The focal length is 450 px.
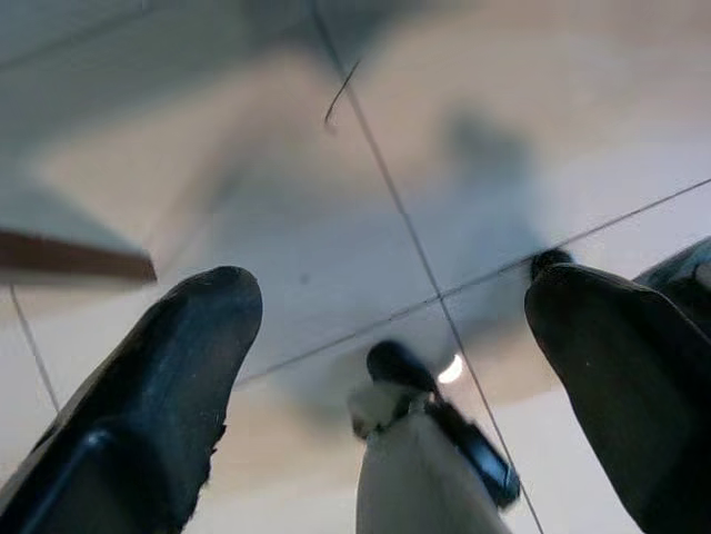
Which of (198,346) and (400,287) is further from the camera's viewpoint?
(400,287)

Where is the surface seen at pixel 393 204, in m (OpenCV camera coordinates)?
(0.046, -0.087, 0.647)

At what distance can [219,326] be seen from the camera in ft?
0.26

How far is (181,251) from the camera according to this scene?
69.8 cm

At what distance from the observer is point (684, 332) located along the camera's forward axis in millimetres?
66

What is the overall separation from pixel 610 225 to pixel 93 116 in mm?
904

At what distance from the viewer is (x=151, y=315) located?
7.3 cm

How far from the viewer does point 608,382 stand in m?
0.08

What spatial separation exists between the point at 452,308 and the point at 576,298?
0.57 meters

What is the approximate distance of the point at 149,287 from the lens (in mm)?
674

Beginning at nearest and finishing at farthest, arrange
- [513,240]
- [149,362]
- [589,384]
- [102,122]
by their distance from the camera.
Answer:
[149,362], [589,384], [513,240], [102,122]

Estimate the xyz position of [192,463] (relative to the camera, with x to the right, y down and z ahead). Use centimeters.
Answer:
(-2.7, 3.1, 7.2)

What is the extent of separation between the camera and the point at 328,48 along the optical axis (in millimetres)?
689

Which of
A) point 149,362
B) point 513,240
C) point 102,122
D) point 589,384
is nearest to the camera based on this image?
point 149,362

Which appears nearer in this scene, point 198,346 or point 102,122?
point 198,346

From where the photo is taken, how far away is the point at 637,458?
0.07m

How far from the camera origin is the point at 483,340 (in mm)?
645

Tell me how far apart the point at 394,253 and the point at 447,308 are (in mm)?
110

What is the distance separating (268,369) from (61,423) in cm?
60.6

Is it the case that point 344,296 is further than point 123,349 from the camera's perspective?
Yes

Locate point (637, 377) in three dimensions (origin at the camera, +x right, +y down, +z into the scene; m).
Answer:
(0.042, 0.017, 0.069)

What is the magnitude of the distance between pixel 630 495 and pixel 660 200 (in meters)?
0.70
